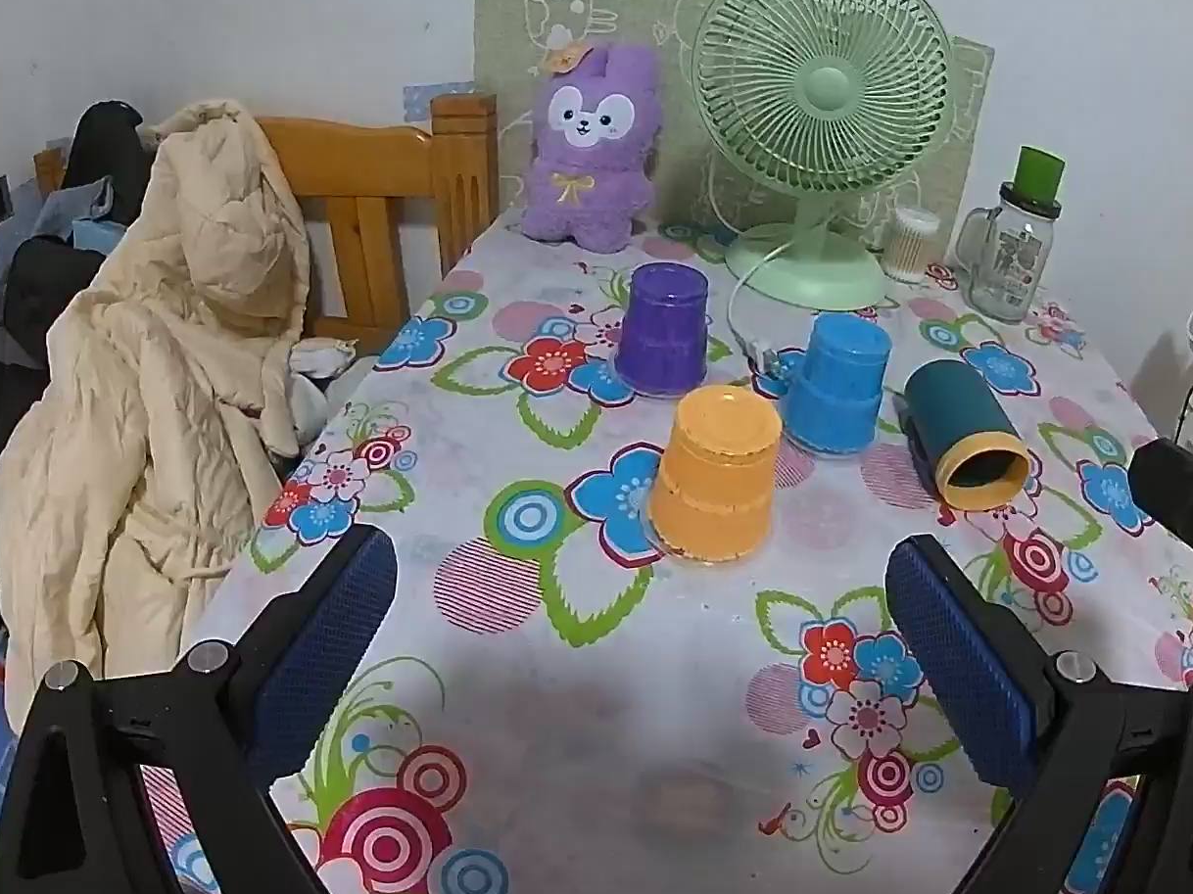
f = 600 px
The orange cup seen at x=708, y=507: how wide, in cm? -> Approximately 5.8 cm.
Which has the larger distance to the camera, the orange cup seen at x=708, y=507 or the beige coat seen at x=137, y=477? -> It would be the beige coat.
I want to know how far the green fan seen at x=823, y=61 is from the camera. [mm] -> About 401 mm from the camera.
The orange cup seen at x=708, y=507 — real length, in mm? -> Somewhere around 92 mm.
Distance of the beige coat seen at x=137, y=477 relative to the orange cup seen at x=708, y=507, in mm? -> ~429 mm
